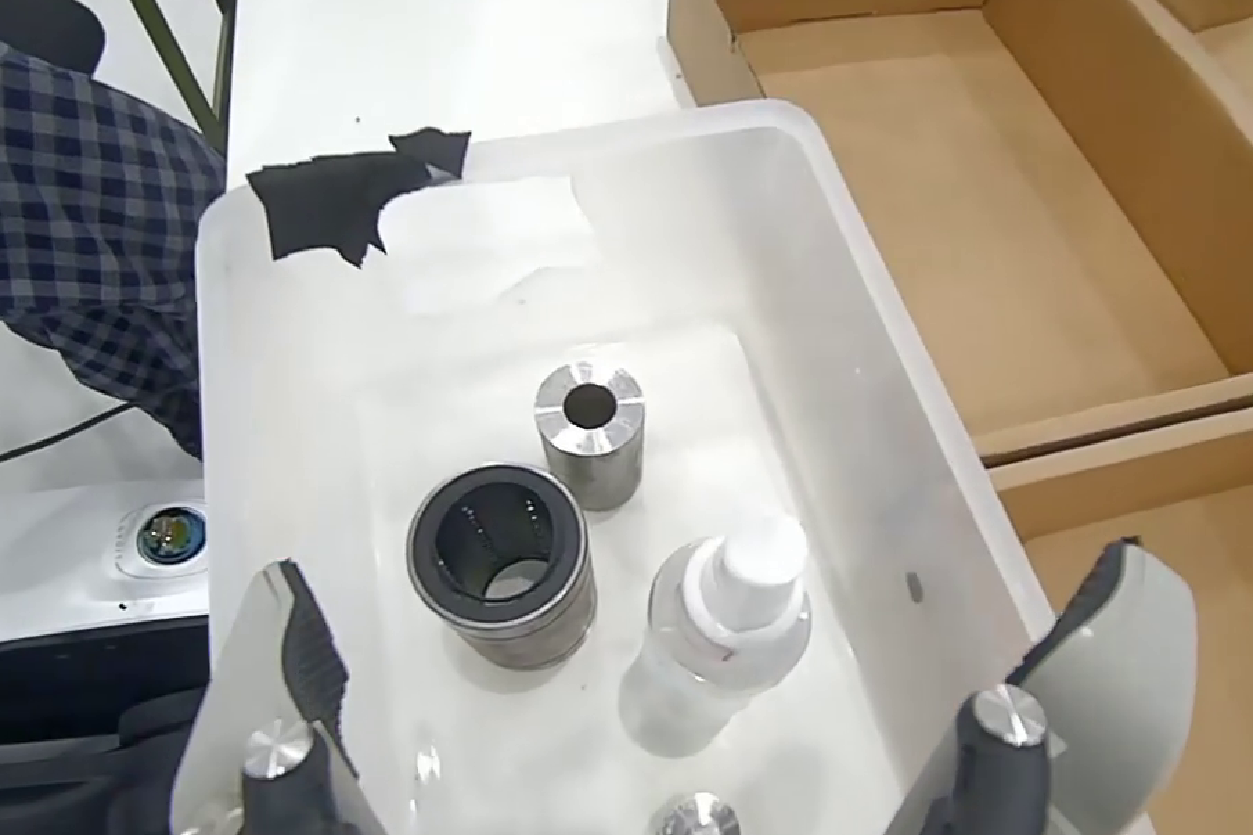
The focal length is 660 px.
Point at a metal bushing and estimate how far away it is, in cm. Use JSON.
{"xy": [494, 543], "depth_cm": 22.1}
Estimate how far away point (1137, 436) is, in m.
0.213
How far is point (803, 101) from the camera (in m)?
0.356
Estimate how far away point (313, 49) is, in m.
0.361
